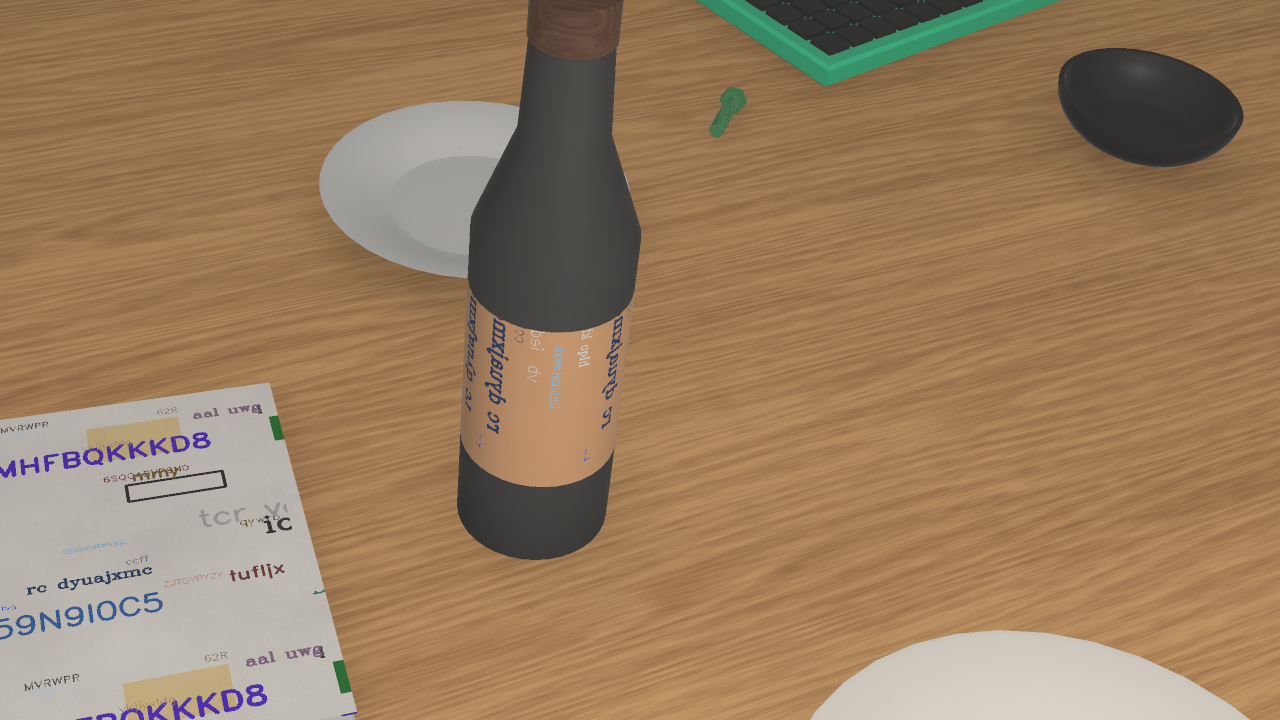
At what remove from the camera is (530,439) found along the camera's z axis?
619 millimetres

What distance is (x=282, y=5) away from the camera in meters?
0.964

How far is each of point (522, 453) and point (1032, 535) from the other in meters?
0.221

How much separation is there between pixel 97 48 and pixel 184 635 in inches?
16.72

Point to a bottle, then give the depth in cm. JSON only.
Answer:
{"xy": [549, 299], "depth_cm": 57.7}

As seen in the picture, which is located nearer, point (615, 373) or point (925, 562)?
point (615, 373)

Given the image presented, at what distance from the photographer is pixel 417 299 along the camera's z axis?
0.775 meters

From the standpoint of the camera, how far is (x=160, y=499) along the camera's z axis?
0.652m

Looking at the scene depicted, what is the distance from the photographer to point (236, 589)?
0.622 meters

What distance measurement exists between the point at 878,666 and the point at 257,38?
0.522 metres

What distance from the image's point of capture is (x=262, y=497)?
65.8cm

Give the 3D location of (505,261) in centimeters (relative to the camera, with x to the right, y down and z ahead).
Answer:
(-4.5, -3.3, 57.4)

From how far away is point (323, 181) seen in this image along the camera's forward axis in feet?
2.660

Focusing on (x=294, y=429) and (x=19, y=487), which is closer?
(x=19, y=487)

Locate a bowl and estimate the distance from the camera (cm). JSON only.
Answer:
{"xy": [1147, 106], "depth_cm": 96.6}

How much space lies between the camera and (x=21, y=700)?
0.575m

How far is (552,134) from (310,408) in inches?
8.51

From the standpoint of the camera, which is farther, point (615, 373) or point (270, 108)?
point (270, 108)

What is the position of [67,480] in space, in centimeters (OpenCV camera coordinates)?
(-22.0, 4.6, 65.4)
